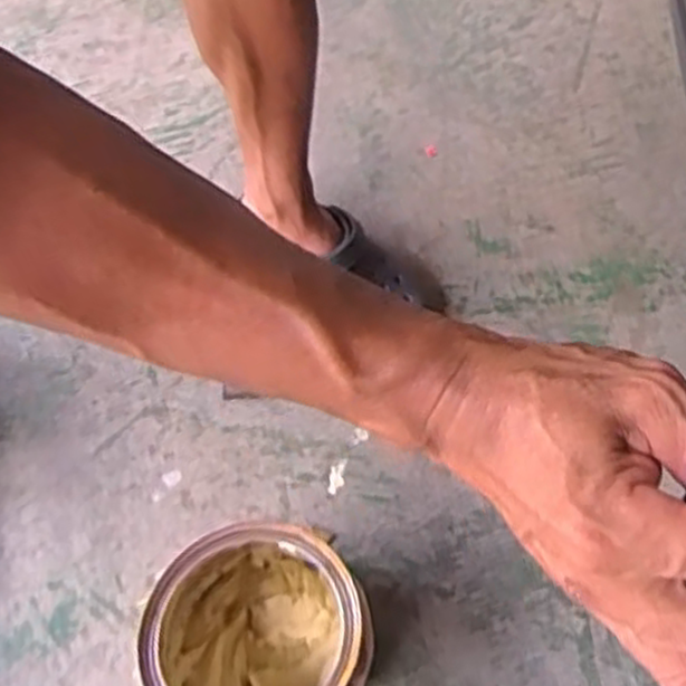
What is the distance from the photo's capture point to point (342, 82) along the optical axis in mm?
1089

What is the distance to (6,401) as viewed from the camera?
931 mm

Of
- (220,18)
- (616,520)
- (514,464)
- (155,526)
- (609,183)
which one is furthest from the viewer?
(609,183)

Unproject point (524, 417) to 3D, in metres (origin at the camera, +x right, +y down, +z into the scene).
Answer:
(0.061, 0.025, 0.283)

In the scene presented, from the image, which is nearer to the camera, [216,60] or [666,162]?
[216,60]

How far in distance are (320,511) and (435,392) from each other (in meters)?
0.574

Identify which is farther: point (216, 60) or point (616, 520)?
point (216, 60)

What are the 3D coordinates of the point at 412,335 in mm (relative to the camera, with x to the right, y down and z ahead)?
(25, -3, 302)

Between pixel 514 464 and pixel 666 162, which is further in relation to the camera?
pixel 666 162

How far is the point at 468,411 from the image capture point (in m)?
0.297

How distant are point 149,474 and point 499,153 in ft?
1.756

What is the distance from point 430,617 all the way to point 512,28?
75.0 centimetres

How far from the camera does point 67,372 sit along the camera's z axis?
949mm

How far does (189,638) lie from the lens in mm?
774

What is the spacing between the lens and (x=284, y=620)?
2.485ft

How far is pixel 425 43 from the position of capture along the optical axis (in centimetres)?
110.8

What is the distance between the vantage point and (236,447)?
89.3 centimetres

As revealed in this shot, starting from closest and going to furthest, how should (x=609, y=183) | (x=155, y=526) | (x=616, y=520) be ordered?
1. (x=616, y=520)
2. (x=155, y=526)
3. (x=609, y=183)

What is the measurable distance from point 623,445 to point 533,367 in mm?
41

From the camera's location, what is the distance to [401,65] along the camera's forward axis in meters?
1.096

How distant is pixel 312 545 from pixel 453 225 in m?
0.438

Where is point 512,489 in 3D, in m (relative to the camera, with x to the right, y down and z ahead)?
(0.058, 0.049, 0.287)

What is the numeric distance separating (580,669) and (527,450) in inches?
22.74
